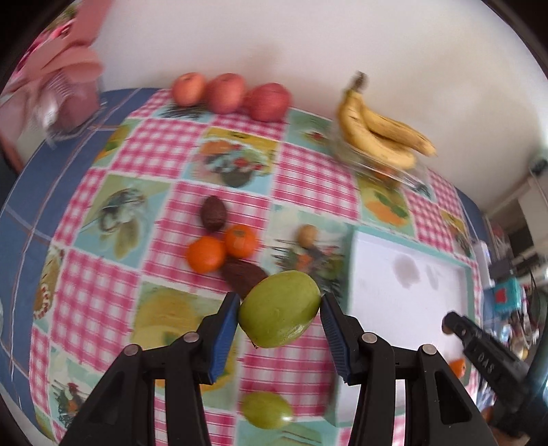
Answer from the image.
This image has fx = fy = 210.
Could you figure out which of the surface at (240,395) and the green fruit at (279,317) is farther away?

the surface at (240,395)

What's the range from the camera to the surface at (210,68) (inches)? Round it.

12 in

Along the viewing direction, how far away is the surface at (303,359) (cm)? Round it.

19 cm

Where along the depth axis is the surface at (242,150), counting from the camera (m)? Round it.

0.28 m

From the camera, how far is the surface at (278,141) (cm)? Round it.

31 cm

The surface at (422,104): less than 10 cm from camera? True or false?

false

